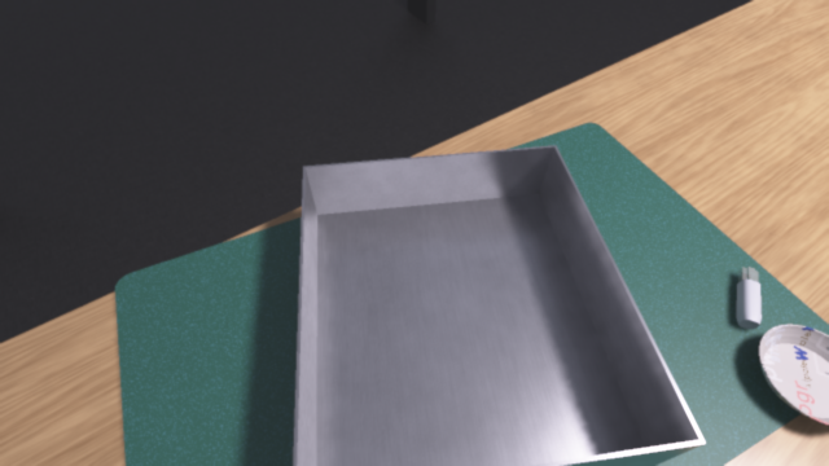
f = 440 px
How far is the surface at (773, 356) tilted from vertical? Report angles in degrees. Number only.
89
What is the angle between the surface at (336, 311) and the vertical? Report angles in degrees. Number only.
90
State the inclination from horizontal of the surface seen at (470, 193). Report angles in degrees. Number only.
89
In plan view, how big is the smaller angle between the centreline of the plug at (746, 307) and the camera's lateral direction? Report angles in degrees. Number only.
65
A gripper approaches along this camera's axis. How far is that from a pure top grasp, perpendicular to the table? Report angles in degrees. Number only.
38
